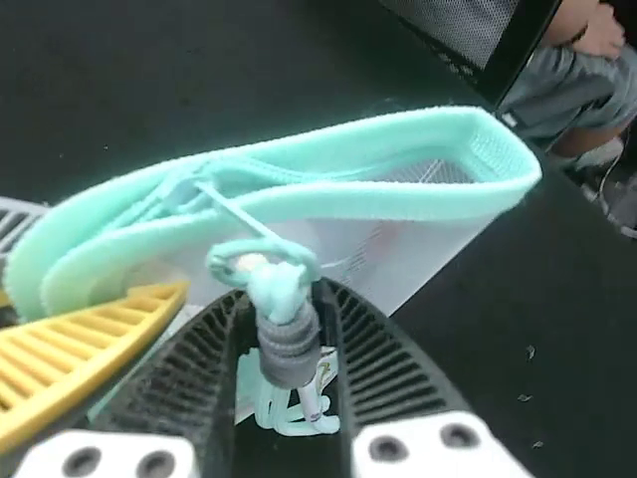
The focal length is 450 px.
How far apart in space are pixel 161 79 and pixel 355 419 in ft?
1.24

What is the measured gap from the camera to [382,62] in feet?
1.53

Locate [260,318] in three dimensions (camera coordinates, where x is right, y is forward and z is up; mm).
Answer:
(-13, 112, -21)

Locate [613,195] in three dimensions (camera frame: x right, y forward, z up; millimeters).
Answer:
(1037, 1563, 126)

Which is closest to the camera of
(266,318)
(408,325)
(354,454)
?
(354,454)

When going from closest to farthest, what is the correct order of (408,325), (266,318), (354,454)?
(354,454), (266,318), (408,325)

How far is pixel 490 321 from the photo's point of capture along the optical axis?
350 mm

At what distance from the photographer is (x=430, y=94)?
458mm

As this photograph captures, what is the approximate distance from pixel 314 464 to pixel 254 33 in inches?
14.97

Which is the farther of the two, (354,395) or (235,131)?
(235,131)

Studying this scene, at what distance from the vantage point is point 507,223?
39.8 centimetres

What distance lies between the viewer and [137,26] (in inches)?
16.27

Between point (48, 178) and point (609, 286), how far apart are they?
0.46 meters

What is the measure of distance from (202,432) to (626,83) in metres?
1.18

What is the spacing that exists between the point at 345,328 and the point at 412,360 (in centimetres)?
2.0

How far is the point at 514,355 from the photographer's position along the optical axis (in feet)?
1.12

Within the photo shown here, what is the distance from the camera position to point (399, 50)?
0.48 meters

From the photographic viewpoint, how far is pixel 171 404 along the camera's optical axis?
8.8 centimetres

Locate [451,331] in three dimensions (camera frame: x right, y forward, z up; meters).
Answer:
(0.104, 0.338, -0.074)

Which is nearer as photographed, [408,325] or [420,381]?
[420,381]

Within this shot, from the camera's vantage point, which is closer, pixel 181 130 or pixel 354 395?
pixel 354 395

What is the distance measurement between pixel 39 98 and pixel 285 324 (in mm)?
346

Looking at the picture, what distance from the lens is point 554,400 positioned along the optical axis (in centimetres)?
33.2
